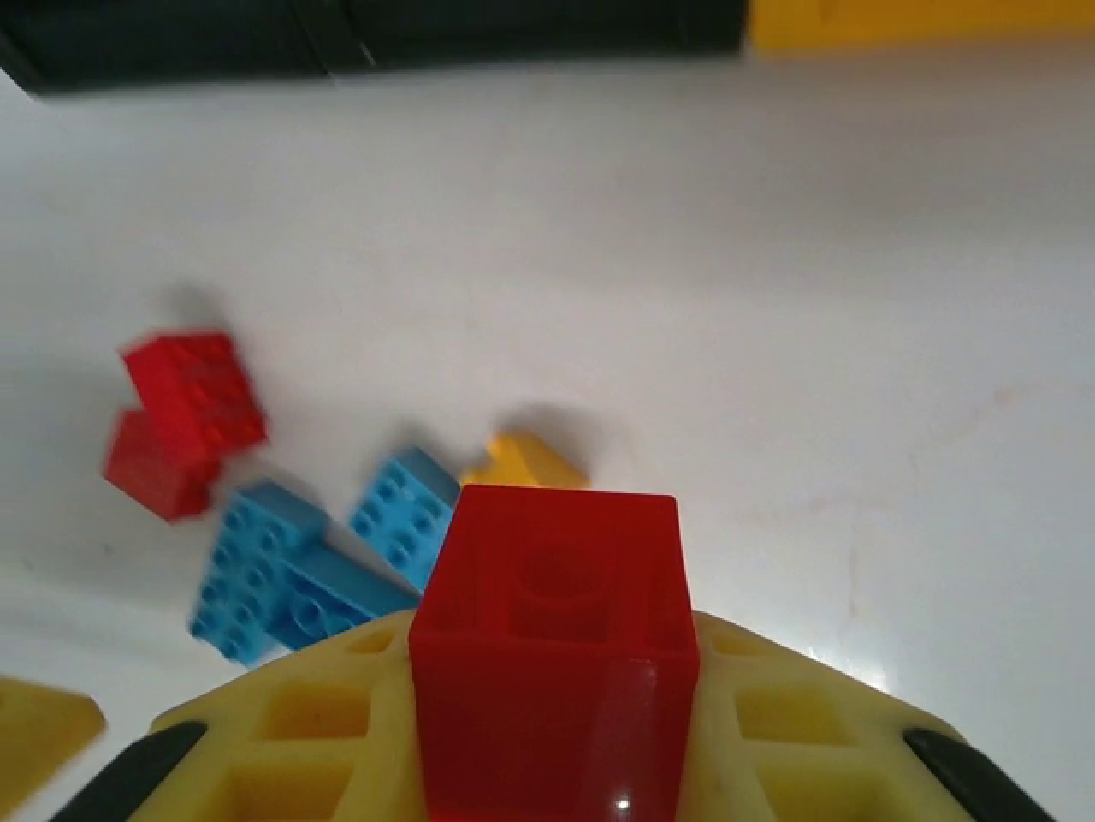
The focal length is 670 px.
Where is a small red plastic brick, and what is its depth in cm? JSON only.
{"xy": [189, 377], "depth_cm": 23.4}
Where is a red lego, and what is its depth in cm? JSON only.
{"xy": [556, 655], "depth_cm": 6.8}
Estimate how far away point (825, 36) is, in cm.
16.1
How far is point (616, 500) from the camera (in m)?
0.090
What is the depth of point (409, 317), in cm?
23.7
